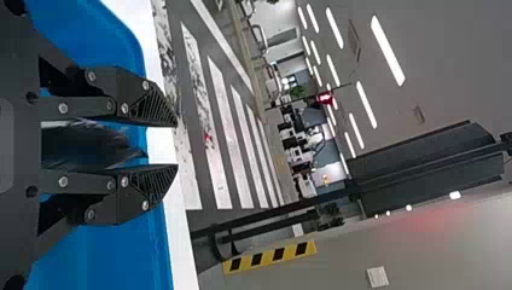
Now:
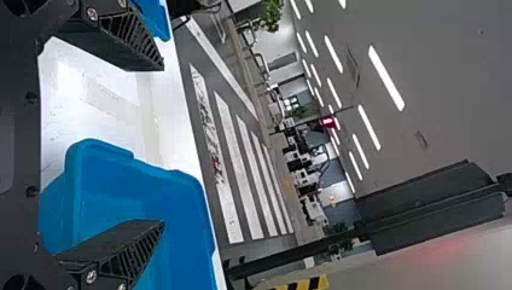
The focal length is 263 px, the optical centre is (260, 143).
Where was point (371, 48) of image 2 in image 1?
[374, 19]
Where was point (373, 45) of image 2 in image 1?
[377, 15]
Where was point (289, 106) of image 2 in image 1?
[286, 85]
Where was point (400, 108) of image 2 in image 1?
[399, 82]
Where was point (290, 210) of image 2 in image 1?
[282, 186]
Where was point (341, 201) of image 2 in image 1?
[334, 181]
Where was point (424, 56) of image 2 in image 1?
[429, 24]
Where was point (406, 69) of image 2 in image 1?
[409, 40]
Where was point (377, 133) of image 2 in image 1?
[374, 111]
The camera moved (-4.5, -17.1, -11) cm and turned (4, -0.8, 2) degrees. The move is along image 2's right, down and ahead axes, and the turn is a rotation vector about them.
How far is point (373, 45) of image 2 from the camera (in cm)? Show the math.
In image 1: (377, 15)
Lens distortion: small
Corrected for the turn = (377, 15) rotated by (-4, 0.8, -2) degrees = (374, 32)
Shift in y = 32 - 45 = -13 px
Pixels from centre = 32 - 143 = -111 px
Depth = (focal length * move down - pixels from centre * move ahead) / shift = (263 * (-17.1) - (-111) * (-11)) / (-13) = (-4497.3 - 1221) / (-13) = -5718.3 / (-13) = 439.9 cm
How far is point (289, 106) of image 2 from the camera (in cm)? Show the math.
In image 1: (286, 85)
Lens distortion: small
Corrected for the turn = (286, 85) rotated by (-4, 0.8, -2) degrees = (288, 103)
Shift in y = 103 - 106 = -3 px, too small to triangulate
Estimated depth ≈ 887.0 cm
